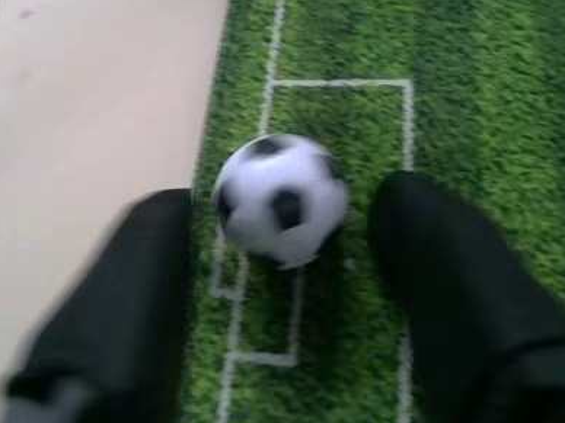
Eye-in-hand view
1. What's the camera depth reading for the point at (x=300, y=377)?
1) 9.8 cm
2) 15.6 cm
1) 9.8 cm
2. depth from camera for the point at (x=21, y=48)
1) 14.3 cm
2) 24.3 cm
1) 14.3 cm
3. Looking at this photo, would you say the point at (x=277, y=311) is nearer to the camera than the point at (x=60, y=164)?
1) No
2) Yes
2) Yes
